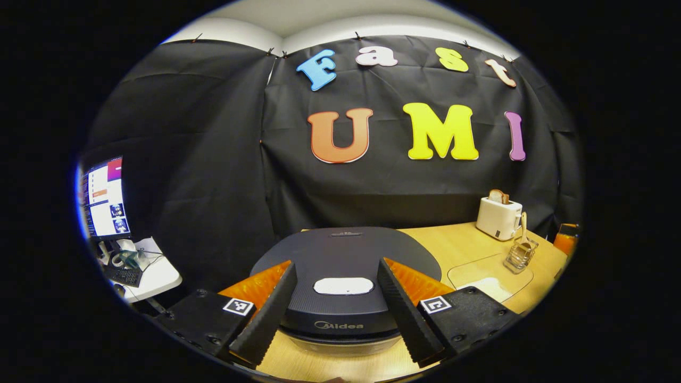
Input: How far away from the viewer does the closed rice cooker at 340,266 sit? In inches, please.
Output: It's about 6.9 in away.
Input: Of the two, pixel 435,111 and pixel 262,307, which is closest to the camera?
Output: I'd say pixel 262,307.
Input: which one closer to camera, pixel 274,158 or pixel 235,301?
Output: Pixel 235,301 is closest.
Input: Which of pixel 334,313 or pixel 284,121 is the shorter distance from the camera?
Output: Should be pixel 334,313.
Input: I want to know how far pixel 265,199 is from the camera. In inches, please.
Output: I'd estimate 33.4 in.
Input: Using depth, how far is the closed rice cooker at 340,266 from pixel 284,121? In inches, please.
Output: Around 33.1 in.
